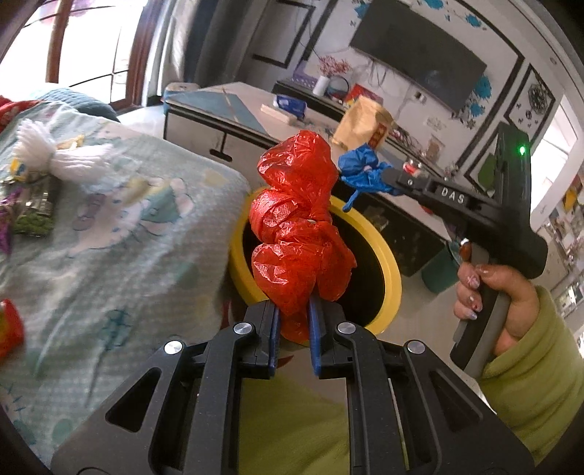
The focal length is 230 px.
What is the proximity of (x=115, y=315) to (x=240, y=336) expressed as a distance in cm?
10.0

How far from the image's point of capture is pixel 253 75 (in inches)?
78.40

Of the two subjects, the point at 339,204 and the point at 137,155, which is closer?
the point at 137,155

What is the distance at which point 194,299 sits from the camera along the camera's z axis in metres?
0.155

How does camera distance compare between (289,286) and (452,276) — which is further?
(452,276)

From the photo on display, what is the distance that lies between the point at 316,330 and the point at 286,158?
0.120 meters

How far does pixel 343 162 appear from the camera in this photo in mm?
255

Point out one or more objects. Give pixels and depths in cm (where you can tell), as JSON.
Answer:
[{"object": "white tassel", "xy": [58, 157]}, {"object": "bed", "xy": [120, 234], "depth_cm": 14.0}, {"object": "crumpled red plastic bag", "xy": [298, 234], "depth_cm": 11.8}, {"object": "wall-mounted TV", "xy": [420, 51]}]

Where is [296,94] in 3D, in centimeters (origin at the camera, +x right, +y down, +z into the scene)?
(3.2, -120.1, 168.6)

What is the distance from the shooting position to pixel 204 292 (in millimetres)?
169

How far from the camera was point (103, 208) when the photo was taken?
5.91 inches

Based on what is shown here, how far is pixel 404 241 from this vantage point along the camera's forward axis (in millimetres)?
844

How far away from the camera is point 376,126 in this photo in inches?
29.20

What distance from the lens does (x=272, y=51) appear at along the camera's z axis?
180.2 cm

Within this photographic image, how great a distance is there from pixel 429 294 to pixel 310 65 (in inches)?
89.71

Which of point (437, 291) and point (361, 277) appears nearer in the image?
point (361, 277)

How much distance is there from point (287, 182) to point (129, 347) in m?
0.151

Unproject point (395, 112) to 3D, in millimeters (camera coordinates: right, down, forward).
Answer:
(1031, -1203, 1843)
